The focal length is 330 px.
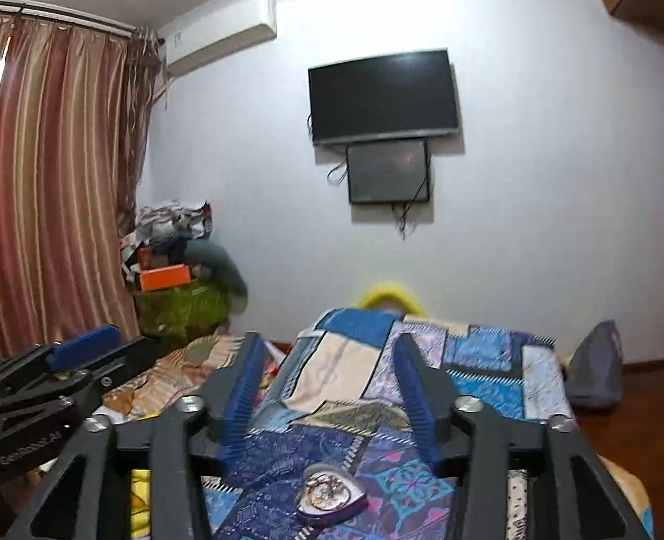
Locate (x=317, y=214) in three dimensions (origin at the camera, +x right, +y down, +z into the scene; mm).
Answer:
(-78, -296, 1720)

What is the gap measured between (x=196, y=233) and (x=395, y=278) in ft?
3.766

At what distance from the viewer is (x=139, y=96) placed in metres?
1.818

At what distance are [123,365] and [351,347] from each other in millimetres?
787

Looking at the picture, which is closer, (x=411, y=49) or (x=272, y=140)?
(x=411, y=49)

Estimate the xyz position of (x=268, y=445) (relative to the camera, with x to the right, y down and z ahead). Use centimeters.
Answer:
(-10.7, 30.2, 49.5)

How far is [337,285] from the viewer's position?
1.765 m

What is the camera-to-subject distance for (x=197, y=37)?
1600mm

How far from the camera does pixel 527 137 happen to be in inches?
49.61

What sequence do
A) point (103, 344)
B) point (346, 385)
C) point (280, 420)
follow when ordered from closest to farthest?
point (103, 344) < point (280, 420) < point (346, 385)

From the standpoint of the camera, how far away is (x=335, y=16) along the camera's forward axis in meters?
1.428

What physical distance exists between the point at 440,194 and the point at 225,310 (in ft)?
4.759

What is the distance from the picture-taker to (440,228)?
4.964ft

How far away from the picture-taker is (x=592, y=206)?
1199mm

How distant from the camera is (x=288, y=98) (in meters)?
1.632

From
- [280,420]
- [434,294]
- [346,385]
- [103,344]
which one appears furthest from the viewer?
[434,294]

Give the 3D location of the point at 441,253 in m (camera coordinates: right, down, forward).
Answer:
(0.538, -0.077, 1.537)

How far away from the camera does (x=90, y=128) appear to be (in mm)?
1510

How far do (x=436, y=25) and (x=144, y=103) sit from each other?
201.0 cm

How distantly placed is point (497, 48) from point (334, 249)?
1395 millimetres

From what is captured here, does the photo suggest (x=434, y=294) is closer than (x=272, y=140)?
Yes

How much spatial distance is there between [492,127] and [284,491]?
1.593m

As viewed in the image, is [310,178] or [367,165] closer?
[367,165]
